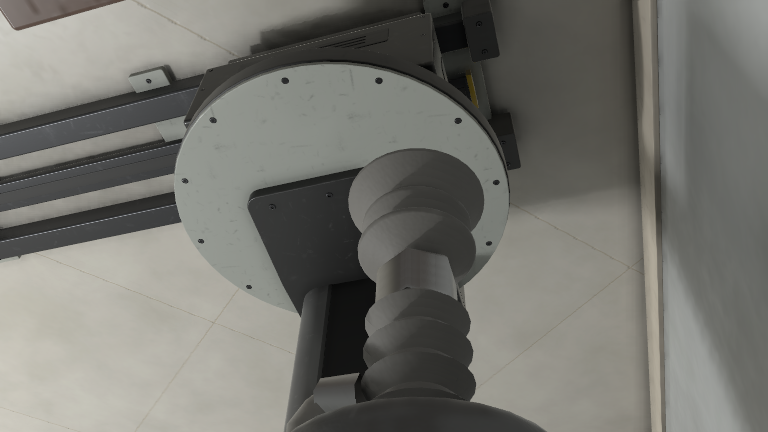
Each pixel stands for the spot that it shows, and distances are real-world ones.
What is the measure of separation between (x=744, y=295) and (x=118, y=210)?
979 mm

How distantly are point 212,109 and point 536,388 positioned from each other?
1.077 meters

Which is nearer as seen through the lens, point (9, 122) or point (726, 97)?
point (726, 97)

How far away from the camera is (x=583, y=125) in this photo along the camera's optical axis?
3.537ft

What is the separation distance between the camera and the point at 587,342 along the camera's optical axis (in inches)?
56.55

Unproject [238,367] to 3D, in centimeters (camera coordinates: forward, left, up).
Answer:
(152.9, 32.9, -34.3)

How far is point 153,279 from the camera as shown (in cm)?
134.4

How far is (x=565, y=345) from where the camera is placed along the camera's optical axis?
144.5cm

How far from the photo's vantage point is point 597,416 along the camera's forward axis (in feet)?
5.311

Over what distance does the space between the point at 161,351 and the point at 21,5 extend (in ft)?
4.173

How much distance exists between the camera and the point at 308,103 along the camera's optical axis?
77.4cm

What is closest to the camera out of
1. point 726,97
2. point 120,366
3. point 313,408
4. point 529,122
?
point 313,408

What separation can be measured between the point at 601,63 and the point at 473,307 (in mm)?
570

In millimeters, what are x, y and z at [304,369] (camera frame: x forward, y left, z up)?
(851, 100, -193)

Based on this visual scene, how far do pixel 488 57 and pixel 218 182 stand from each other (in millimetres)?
404

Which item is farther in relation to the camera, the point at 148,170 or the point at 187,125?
the point at 148,170

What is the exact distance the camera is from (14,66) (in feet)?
3.398

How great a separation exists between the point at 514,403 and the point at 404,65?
1.070 meters

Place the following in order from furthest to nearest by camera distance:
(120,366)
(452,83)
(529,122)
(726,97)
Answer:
(120,366) > (529,122) > (452,83) > (726,97)

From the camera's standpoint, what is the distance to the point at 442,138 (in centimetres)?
80.1

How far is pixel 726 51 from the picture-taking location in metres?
0.630

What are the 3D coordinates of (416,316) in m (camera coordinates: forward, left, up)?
(0.097, -0.005, -0.014)

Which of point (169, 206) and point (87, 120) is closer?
point (87, 120)
